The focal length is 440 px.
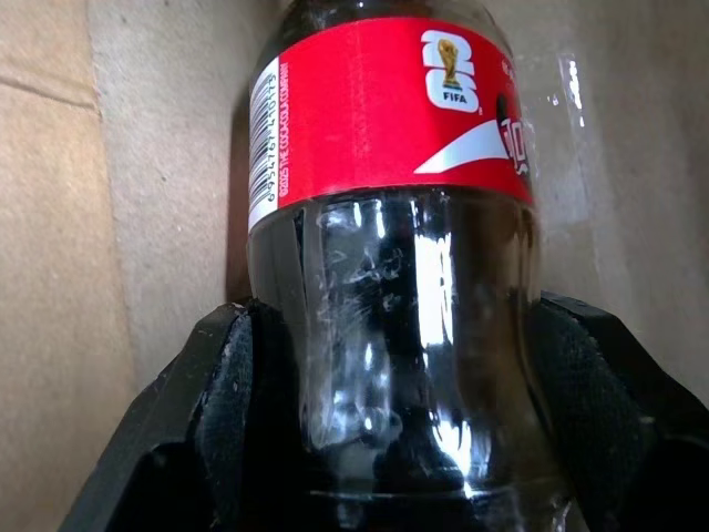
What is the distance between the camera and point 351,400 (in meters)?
0.074

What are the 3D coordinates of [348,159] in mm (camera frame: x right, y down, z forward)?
(0, -20, 81)

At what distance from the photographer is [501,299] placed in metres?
0.082

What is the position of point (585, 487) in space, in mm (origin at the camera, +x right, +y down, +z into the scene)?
(41, 38, 74)

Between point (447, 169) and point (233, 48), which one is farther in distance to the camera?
point (233, 48)

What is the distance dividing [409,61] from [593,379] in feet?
0.218

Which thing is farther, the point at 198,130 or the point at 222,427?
the point at 198,130

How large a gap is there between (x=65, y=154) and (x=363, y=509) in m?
0.089

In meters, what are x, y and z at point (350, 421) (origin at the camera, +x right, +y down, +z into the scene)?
(0.000, 0.026, 0.072)

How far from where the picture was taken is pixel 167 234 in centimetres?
10.0

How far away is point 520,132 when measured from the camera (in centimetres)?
9.5

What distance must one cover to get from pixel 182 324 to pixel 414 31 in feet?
0.258

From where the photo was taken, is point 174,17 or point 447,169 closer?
point 447,169

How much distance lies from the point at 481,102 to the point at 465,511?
0.242 ft

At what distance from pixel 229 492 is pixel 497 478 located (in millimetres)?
44

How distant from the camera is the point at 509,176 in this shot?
0.086 metres

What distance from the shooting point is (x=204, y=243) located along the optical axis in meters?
0.105

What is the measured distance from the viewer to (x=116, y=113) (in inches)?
3.88

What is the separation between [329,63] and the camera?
8.6 cm

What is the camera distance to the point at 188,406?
6.3 centimetres
